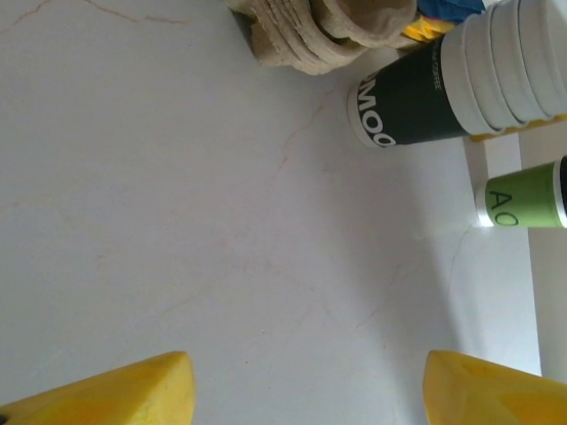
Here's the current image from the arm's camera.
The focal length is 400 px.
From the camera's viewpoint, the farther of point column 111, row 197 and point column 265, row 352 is point column 265, row 352.
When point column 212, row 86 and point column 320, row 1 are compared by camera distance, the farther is point column 212, row 86.
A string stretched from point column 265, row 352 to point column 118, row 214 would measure 0.13 meters.
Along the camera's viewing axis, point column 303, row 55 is 0.24 meters out.
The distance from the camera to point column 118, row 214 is 0.21 meters.
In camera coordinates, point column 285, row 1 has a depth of 0.22 meters.
